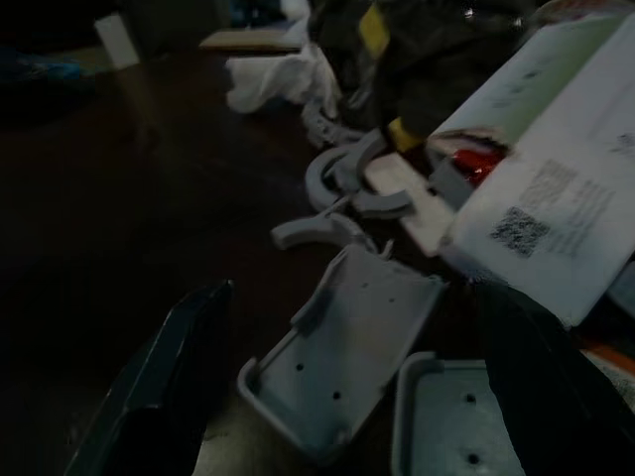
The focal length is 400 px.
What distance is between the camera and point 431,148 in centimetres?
20.6

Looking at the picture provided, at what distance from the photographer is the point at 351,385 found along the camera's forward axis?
0.14m

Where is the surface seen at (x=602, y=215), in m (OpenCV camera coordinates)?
(0.101, -0.005, 0.142)

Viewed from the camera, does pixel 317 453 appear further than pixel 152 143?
No

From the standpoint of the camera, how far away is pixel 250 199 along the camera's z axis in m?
0.24

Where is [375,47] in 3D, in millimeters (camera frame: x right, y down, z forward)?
(37, -119, 259)

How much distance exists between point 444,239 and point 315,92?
206 mm

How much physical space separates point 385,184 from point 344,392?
123 millimetres

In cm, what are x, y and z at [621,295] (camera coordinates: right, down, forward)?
(10.5, 2.2, 13.7)

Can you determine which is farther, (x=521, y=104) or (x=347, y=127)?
(x=347, y=127)

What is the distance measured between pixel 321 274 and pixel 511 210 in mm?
86

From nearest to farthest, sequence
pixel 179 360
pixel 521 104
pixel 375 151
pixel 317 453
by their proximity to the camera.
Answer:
pixel 179 360 < pixel 317 453 < pixel 521 104 < pixel 375 151

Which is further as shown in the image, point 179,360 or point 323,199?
point 323,199

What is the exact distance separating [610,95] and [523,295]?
5.03 inches

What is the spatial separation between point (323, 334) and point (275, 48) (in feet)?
1.22

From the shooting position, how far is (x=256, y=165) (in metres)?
0.27

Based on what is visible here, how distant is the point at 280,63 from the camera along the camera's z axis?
308 millimetres

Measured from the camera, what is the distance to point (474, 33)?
0.25 metres

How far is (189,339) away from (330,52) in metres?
0.27

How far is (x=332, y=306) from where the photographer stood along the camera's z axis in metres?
0.17

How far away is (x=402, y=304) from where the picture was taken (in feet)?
0.52

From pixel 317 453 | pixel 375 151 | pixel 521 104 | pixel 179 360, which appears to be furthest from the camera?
pixel 375 151

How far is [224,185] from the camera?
0.26 metres
